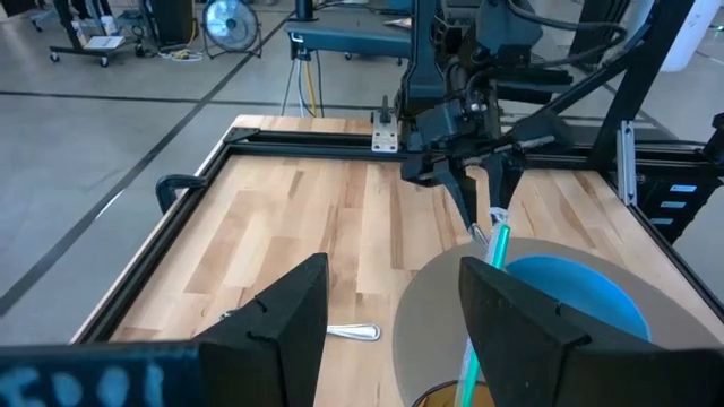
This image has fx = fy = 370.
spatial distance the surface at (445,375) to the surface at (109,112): 3330 mm
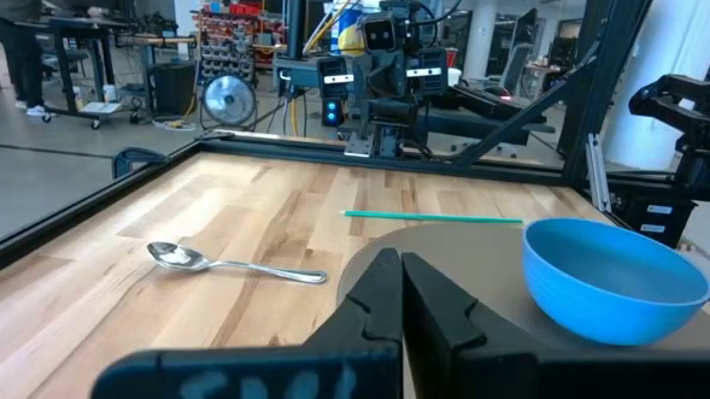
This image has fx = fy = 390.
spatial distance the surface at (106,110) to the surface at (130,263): 3341 mm
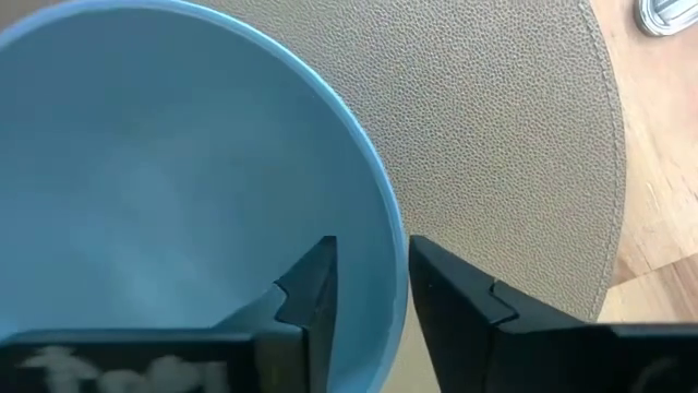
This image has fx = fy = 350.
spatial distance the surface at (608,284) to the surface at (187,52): 193 mm
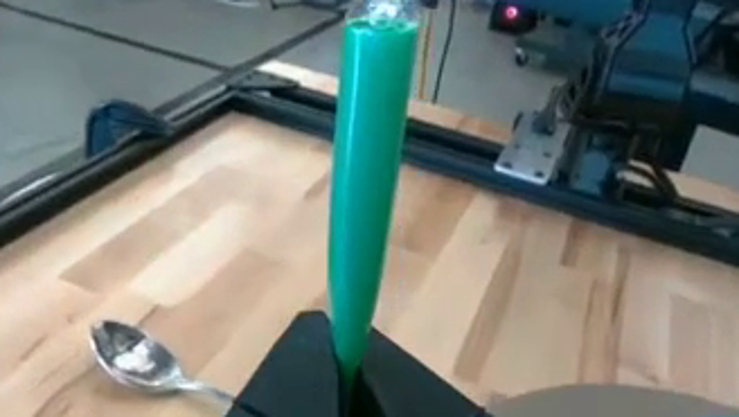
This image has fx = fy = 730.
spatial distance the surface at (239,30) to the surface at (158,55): 612 mm
